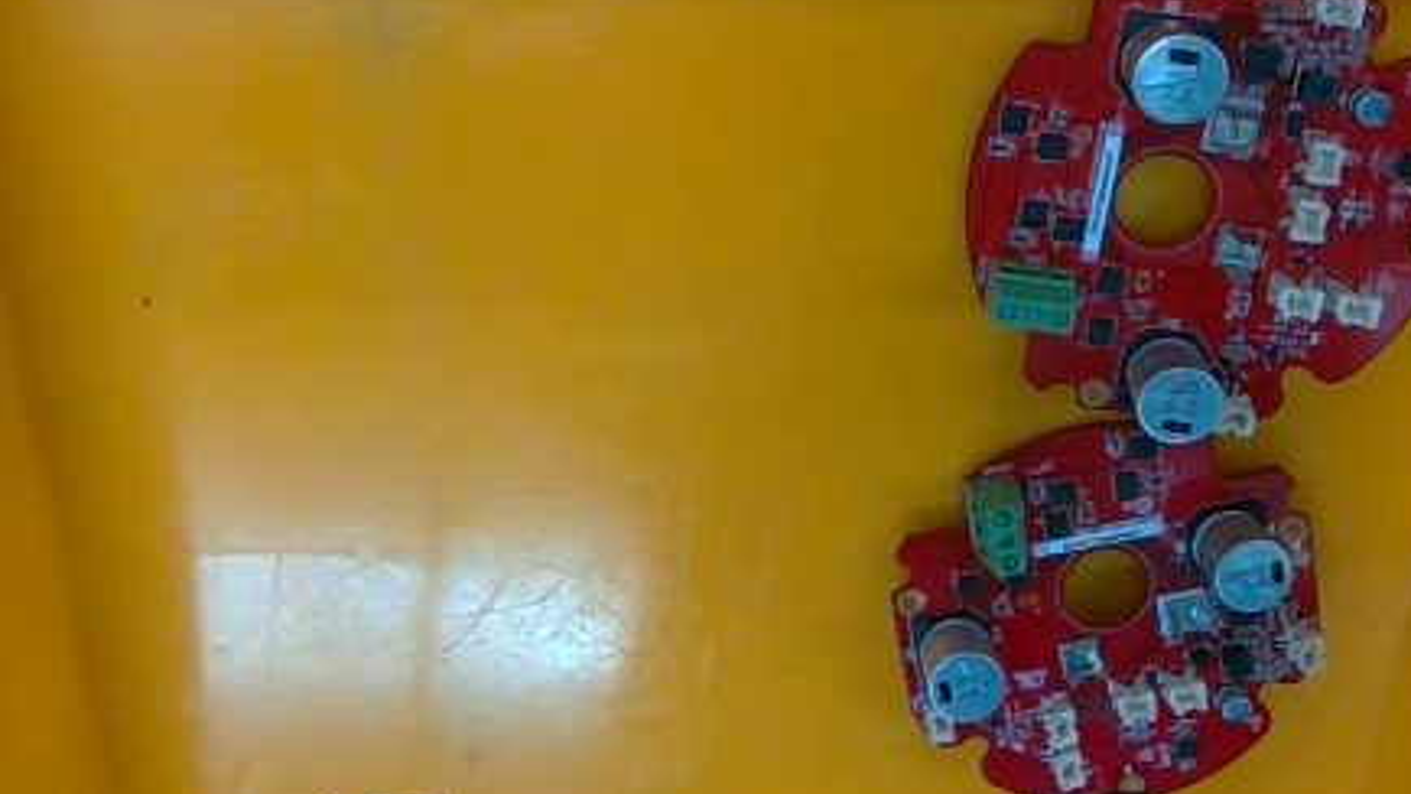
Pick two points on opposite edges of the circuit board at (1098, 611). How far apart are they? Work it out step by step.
Real size ≈ 9.1 cm
Edge pixels: (900, 637), (1316, 584)
Size in pixels = √((1316 - 900)² + (637 - 584)²) = 419 px
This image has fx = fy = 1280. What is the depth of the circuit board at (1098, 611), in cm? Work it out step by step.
Depth = focal length × real size / size in pixels = 1280 × 9.1 / 419 = 27.8 cm
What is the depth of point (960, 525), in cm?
27.8
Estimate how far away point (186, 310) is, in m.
0.25
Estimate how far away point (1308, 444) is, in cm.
27.4
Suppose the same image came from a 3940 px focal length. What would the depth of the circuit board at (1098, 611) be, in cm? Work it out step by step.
Depth = focal length × real size / size in pixels = 3940 × 9.1 / 419 = 85.6 cm
